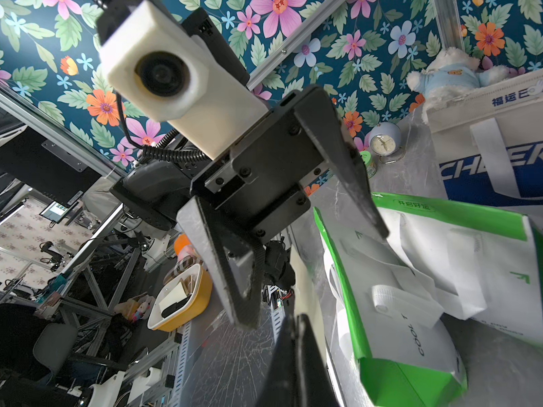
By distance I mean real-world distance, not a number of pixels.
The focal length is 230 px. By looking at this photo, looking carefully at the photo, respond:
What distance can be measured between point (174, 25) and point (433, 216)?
0.273 metres

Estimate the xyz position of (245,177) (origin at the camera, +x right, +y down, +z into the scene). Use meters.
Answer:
(-0.016, -0.016, 0.156)

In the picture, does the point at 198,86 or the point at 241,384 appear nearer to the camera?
the point at 198,86

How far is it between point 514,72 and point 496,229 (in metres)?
0.625

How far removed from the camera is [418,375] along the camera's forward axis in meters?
0.273

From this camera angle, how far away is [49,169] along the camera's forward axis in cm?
80.7

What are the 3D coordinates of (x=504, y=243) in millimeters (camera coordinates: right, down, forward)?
(213, 35, 192)

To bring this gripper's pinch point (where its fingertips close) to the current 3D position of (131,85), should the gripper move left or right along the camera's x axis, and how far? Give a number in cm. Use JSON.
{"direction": "left", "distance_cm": 7.2}

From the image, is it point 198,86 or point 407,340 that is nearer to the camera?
point 198,86

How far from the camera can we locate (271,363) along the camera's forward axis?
0.074 meters

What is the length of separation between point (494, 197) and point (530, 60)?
446 mm

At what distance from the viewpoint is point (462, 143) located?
291 mm

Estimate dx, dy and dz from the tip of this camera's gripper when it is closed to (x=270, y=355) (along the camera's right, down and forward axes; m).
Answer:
(-0.006, 0.293, 0.461)

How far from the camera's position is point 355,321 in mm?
213

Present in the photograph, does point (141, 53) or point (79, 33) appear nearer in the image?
point (141, 53)

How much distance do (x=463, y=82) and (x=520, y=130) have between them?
0.382m

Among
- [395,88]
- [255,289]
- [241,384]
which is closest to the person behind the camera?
[255,289]

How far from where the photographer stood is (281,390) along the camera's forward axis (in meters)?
0.064

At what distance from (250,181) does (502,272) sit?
0.864ft

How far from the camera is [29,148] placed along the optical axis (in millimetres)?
783

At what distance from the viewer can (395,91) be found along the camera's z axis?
0.715m

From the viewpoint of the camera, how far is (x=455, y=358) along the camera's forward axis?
0.913 feet

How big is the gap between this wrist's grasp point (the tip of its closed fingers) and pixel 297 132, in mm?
98

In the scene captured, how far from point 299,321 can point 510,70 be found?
0.821 meters

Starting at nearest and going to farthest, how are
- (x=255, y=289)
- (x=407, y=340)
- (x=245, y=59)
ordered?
(x=255, y=289) < (x=407, y=340) < (x=245, y=59)

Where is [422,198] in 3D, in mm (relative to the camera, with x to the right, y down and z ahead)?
(164, -5, 235)

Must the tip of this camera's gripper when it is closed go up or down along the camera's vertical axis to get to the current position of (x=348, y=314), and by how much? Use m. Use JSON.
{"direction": "down", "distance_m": 0.053}
